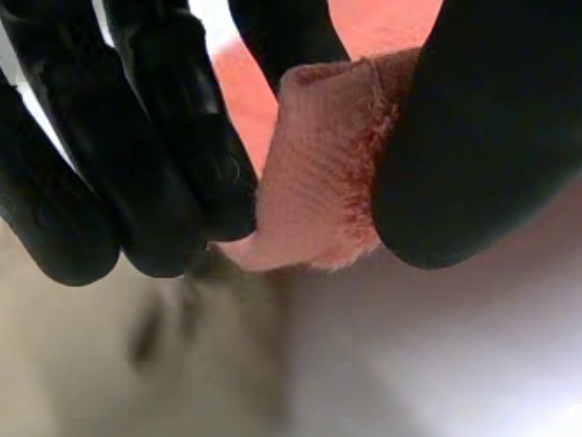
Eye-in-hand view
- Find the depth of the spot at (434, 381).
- 21 cm
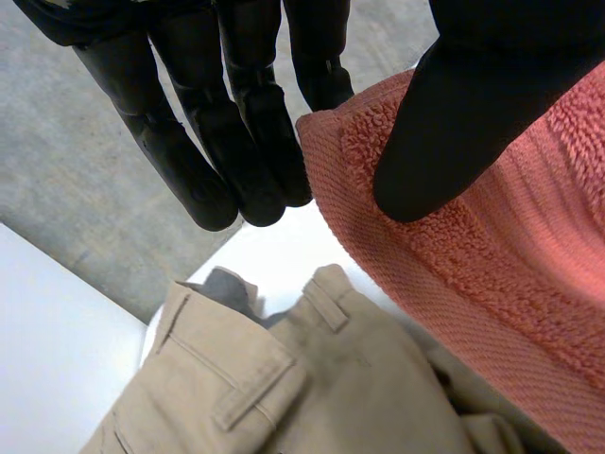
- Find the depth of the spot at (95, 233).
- 54 cm
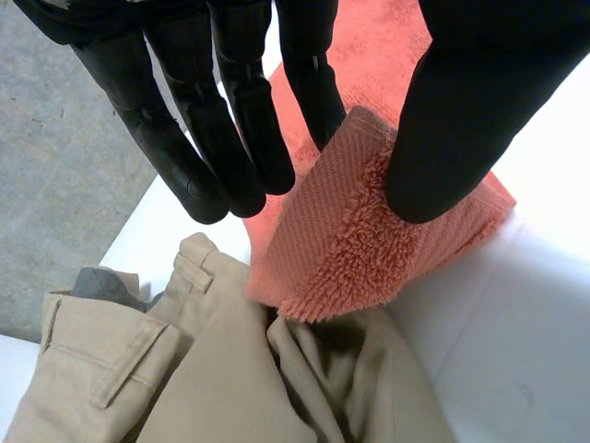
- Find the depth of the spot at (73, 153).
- 52 cm
